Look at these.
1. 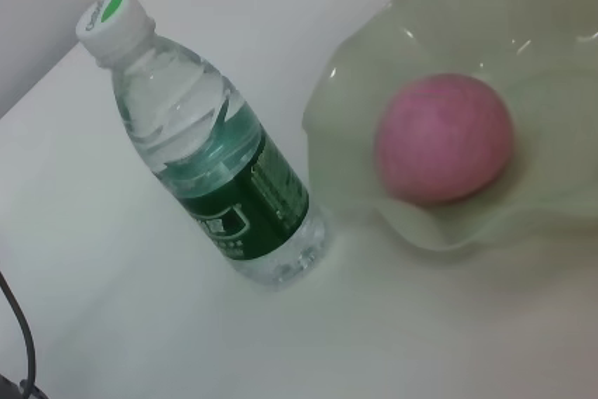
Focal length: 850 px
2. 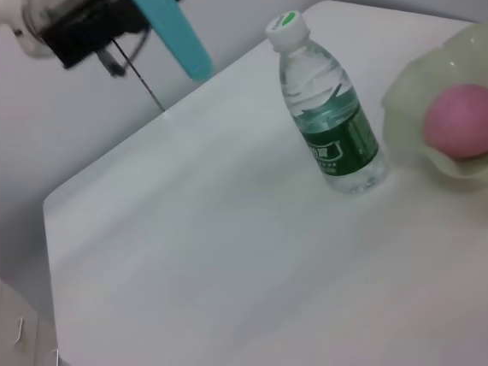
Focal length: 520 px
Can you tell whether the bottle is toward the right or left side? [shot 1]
left
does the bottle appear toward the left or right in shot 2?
right
